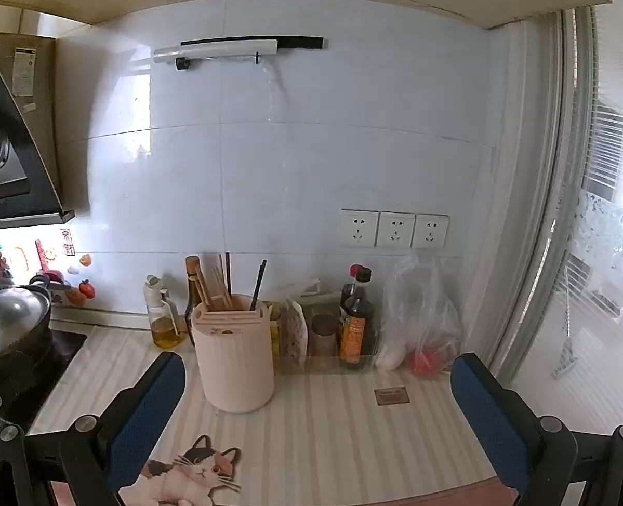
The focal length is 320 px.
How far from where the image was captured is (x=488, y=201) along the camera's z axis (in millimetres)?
640

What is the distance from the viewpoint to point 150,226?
2.263 ft

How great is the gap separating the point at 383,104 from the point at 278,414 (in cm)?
67.3

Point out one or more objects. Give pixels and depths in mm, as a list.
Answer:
- holder [236,357]: 525 mm

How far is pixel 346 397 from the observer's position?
0.63m

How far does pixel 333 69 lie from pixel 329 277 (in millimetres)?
477

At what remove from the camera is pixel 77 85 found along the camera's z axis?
0.53 meters

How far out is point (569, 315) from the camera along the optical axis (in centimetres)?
47.4

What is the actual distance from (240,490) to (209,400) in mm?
211

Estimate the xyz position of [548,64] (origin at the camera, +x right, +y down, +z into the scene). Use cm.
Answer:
(47.0, -38.6, 42.7)

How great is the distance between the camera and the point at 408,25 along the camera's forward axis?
53.5 cm

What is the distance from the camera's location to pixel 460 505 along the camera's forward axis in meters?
0.38

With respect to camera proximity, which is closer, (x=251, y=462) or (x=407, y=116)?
(x=251, y=462)

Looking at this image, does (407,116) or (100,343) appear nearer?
(407,116)

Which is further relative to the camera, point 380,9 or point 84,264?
point 84,264

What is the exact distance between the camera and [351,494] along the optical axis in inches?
16.63

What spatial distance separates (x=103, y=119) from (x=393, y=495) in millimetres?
953

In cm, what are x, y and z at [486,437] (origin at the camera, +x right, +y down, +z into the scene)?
(5.4, 5.7, 7.7)
